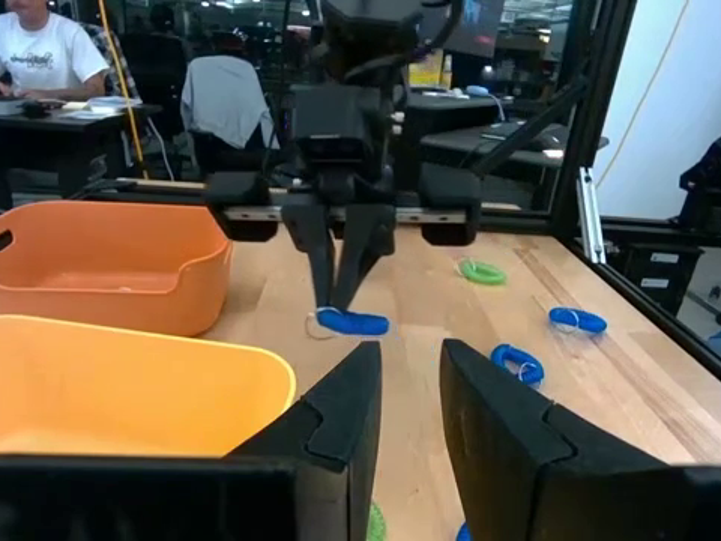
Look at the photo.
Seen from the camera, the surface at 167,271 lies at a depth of 515 mm.
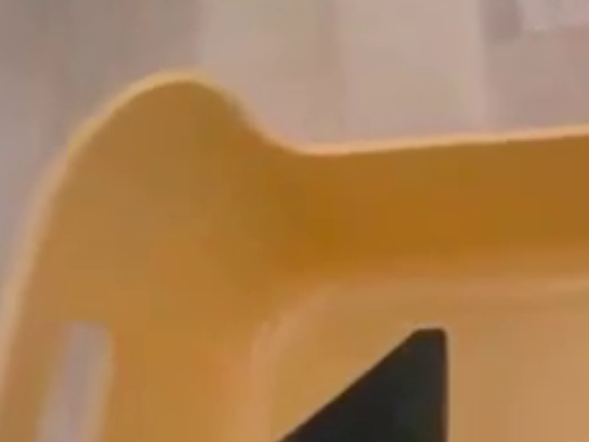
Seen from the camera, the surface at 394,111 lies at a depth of 257 mm.
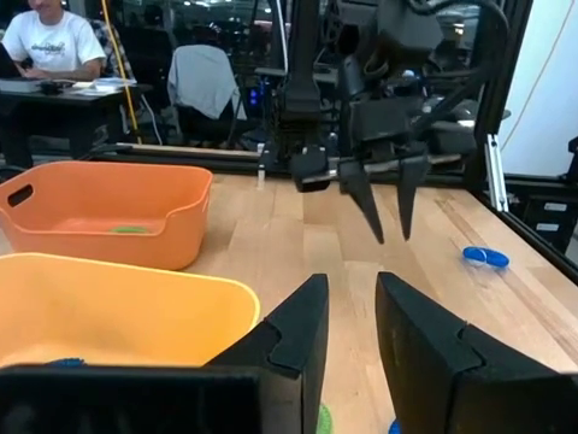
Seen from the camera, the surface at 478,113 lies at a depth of 713 mm.
